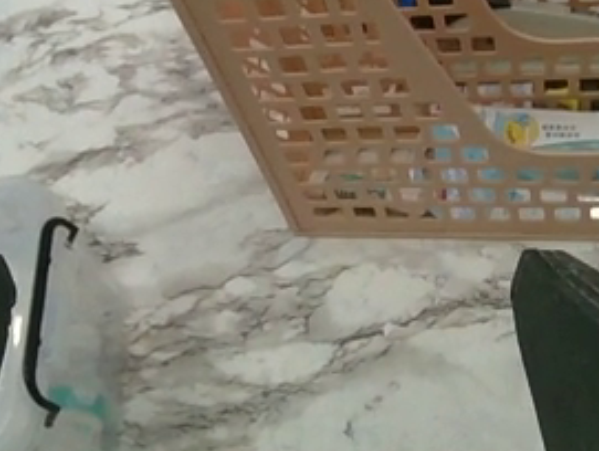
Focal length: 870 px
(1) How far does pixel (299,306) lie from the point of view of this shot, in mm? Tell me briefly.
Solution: Seen from the camera, pixel (299,306) lies at a depth of 561mm.
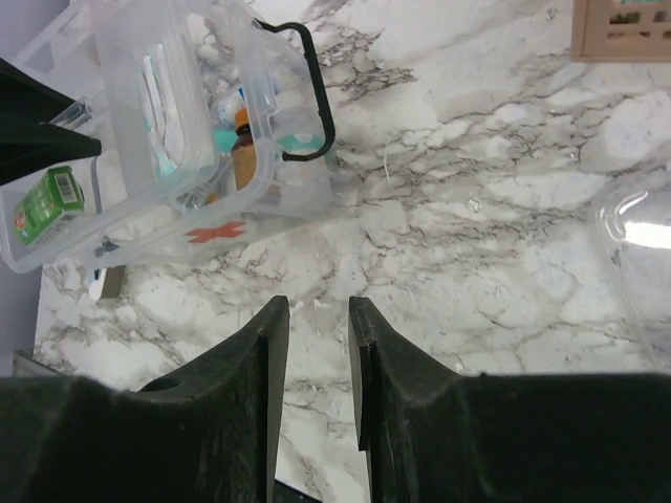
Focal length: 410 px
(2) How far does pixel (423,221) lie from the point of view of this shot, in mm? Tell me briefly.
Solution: Seen from the camera, pixel (423,221) lies at a depth of 331mm.
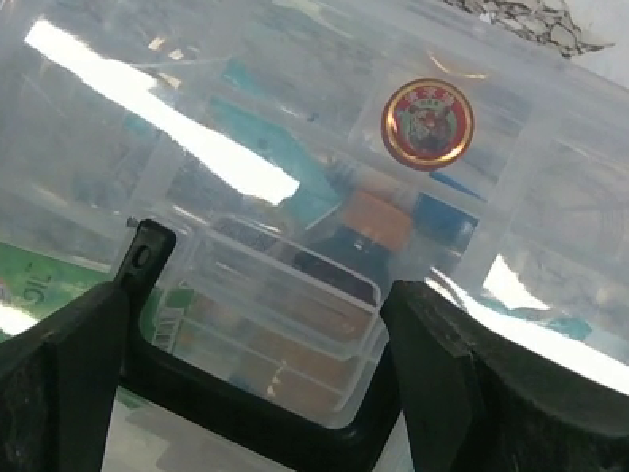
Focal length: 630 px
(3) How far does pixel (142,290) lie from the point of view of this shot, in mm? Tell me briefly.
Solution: Seen from the camera, pixel (142,290) lies at a depth of 155mm.
